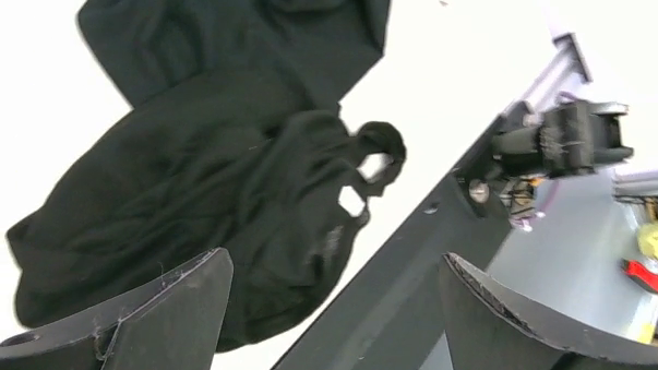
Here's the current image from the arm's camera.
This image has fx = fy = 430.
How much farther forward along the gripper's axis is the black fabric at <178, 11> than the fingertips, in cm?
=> 24.0 cm.
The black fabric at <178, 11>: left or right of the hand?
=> Left.
